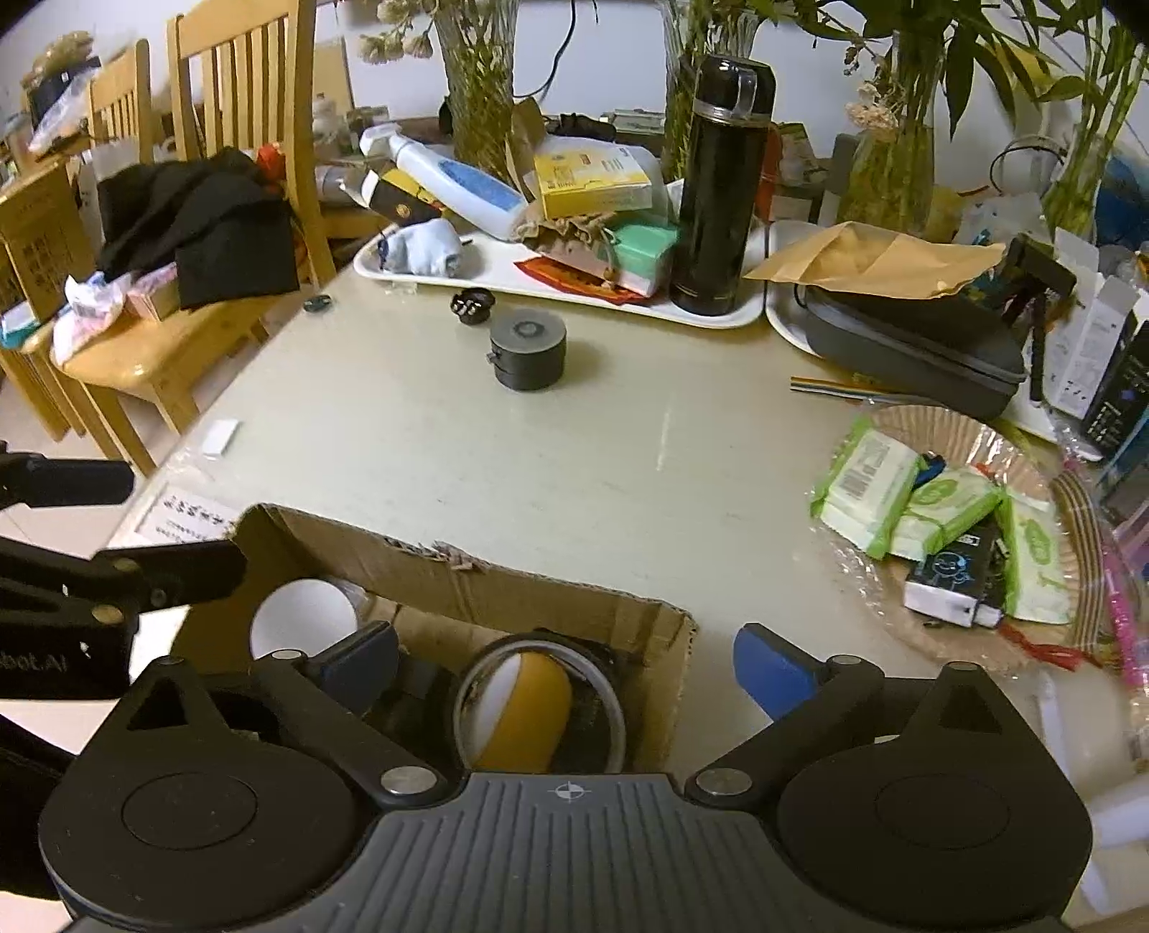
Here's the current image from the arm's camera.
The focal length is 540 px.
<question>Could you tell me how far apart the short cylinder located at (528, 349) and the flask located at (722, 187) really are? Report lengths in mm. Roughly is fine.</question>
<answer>Roughly 209 mm.</answer>
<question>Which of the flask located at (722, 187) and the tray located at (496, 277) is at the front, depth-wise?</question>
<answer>The flask.</answer>
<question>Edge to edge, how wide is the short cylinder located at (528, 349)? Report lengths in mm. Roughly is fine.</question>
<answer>Roughly 56 mm.</answer>
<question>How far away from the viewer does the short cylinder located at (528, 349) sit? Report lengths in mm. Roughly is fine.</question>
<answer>Roughly 380 mm.</answer>
